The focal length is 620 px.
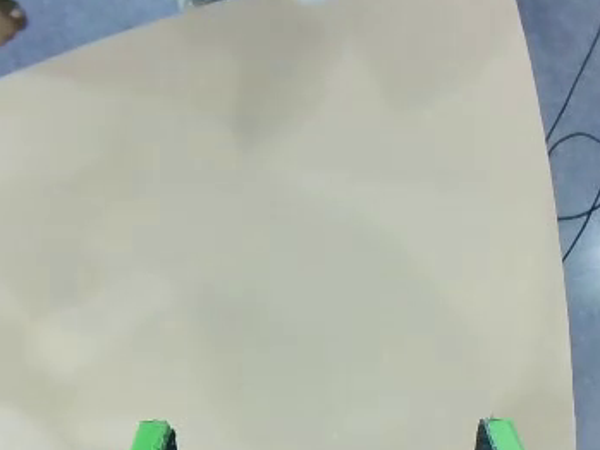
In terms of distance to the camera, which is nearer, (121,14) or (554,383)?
(554,383)

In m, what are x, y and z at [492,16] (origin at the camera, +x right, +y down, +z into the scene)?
(0.195, -0.217, 0.595)

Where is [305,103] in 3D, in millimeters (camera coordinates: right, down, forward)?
(5, -126, 640)

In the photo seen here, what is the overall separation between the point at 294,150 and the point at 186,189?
0.418ft

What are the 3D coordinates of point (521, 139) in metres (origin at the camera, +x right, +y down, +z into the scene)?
(0.225, -0.090, 0.603)

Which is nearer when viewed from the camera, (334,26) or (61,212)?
(334,26)

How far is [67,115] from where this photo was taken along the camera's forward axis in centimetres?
69.1

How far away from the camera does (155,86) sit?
2.192 feet

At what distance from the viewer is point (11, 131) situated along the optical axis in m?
0.707

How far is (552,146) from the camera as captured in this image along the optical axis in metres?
1.451

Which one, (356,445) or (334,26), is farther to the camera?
(356,445)

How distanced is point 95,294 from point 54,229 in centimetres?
9.4

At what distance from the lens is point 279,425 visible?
2.258 ft

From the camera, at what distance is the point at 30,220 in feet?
2.348

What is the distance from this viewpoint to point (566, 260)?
1.476 m

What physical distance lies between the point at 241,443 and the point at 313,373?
0.129 metres

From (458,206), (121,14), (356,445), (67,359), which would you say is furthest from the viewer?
(121,14)

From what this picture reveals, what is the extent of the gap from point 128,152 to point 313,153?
0.691ft

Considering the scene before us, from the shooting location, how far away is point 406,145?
2.054 ft

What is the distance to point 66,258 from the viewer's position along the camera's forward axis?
0.711 metres

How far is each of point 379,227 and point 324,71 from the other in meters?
0.172

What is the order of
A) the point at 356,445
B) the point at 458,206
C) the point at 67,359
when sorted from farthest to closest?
1. the point at 67,359
2. the point at 356,445
3. the point at 458,206

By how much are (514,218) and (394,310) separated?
159 mm
